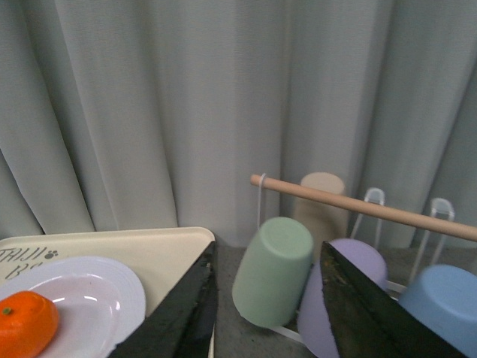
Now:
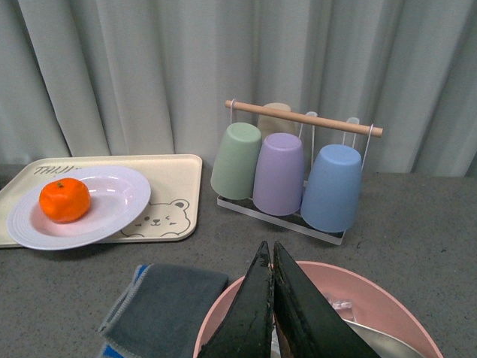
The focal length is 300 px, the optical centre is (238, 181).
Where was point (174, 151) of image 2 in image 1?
[177, 223]
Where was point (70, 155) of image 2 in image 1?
[42, 232]
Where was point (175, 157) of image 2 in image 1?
[178, 231]
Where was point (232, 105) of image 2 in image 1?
[262, 183]
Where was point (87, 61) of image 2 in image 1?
[58, 117]
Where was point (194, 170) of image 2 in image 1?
hidden
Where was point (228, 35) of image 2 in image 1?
[252, 81]
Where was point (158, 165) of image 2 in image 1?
[156, 245]
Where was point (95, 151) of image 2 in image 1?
[74, 227]
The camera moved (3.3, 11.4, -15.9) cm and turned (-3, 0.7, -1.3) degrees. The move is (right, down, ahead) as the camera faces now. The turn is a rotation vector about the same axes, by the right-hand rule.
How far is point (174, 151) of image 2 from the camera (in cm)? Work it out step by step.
Same point in image 1: (177, 223)
Lens distortion: small
Corrected for the turn = (177, 223) rotated by (3, -0.7, 1.3) degrees = (173, 206)
Parallax in y = 206 − 151 = 55 px
Pixels from centre = 206 − 181 = 25 px
Depth = (focal length × move down − pixels from centre × move ahead) / parallax = (300 × 11.4 − 25 × (-15.9)) / 55 = (3420 − (-397.5)) / 55 = 3817.5 / 55 = 69.4 cm
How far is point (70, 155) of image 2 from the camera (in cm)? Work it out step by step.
Same point in image 1: (42, 232)
Lens distortion: small
Corrected for the turn = (42, 232) rotated by (3, -0.7, 1.3) degrees = (37, 212)
Parallax in y = 212 − 155 = 57 px
Pixels from centre = 212 − 181 = 31 px
Depth = (focal length × move down − pixels from centre × move ahead) / parallax = (300 × 11.4 − 31 × (-15.9)) / 57 = (3420 − (-492.9)) / 57 = 3912.9 / 57 = 68.6 cm
